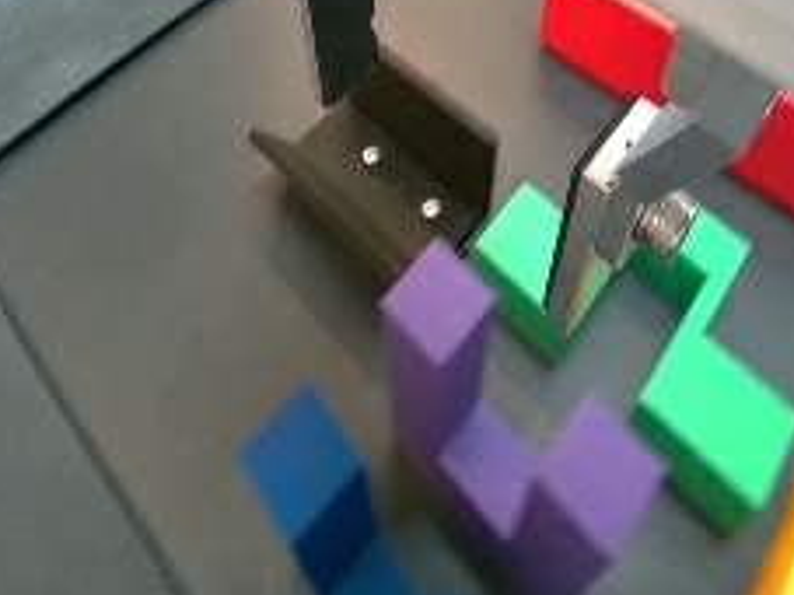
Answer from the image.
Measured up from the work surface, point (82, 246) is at 0 centimetres.
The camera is 27 centimetres above the work surface.
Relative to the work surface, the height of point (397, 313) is 10 centimetres.
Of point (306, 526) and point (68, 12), point (68, 12) is lower.
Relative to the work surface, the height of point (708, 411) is 3 centimetres.
